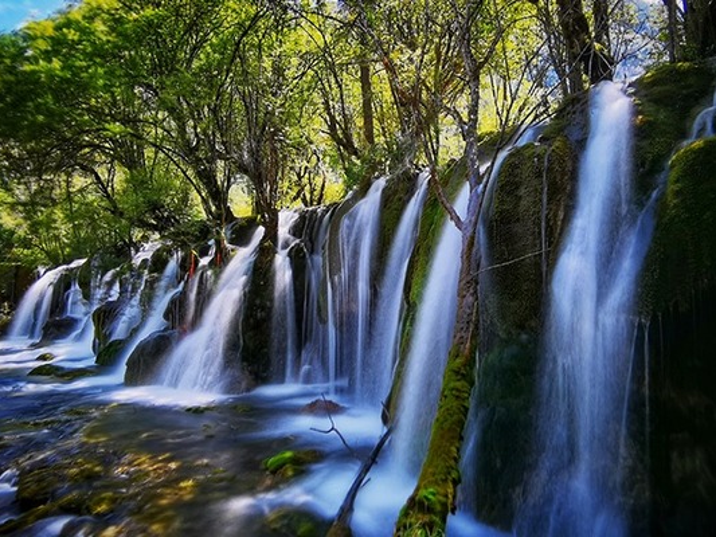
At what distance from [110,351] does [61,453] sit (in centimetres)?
640

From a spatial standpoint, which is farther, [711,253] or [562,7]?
[562,7]

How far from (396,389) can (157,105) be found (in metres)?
8.86

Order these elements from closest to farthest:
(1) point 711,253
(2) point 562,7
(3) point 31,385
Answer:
(1) point 711,253 < (2) point 562,7 < (3) point 31,385

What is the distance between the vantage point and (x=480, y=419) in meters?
4.34

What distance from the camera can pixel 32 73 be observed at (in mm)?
10263

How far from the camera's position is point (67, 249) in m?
24.1

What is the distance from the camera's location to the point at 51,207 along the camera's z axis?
1317 centimetres

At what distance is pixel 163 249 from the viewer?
15.3m

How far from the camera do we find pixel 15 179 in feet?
39.7

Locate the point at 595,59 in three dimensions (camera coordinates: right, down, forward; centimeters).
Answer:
(451, -396, 923)

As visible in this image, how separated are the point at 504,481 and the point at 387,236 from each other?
4.95 m

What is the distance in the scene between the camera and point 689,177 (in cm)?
360

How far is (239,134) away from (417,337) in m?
9.11

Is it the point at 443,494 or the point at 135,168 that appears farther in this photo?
the point at 135,168

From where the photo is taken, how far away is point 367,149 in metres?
14.3

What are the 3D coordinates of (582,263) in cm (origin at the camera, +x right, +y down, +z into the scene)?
(191, -4, 414)

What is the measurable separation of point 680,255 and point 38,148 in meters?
12.5

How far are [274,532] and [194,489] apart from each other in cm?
125

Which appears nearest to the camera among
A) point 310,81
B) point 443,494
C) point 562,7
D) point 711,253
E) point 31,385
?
point 443,494

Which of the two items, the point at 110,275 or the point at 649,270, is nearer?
the point at 649,270

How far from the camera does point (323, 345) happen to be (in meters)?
9.45

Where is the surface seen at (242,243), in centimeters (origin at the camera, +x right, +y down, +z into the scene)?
(-337, -73, 1473)
